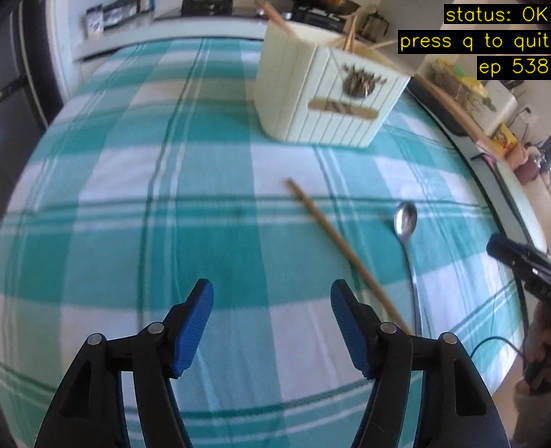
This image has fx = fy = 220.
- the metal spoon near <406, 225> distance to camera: 216 millimetres
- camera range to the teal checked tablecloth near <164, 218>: 173 millimetres
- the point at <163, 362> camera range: 58 millimetres
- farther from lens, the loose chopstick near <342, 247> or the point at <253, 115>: the point at <253, 115>
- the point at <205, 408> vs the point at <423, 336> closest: the point at <205, 408>
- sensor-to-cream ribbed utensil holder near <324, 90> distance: 193 millimetres
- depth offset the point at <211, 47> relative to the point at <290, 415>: 274 millimetres
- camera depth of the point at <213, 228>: 180 millimetres
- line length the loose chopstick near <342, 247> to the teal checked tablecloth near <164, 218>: 158 millimetres
